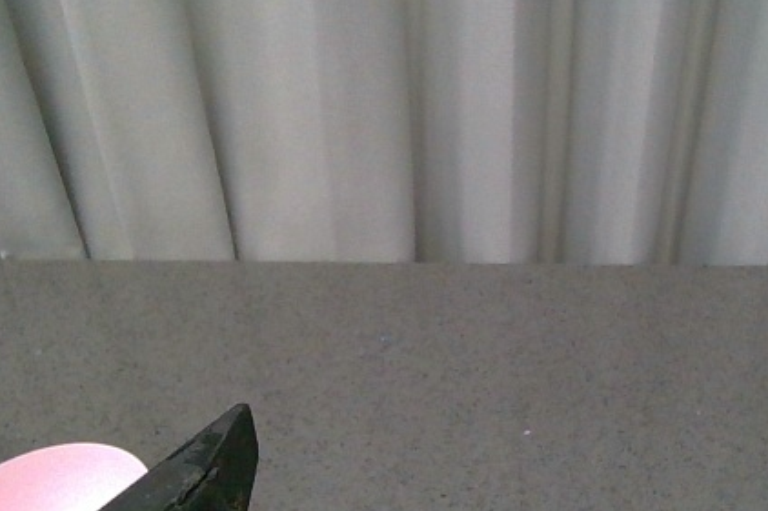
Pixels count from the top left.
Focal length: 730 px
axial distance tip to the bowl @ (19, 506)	213 mm
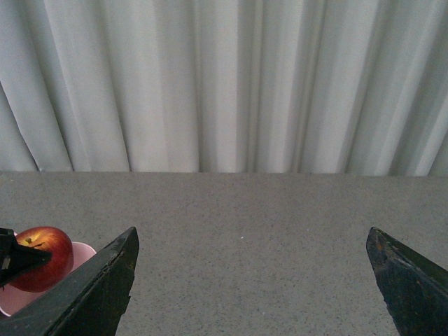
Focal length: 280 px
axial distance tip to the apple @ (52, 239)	183 mm
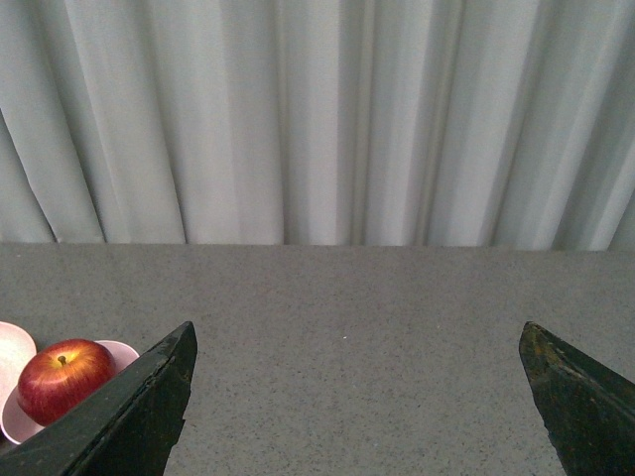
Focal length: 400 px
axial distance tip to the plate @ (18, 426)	152 mm
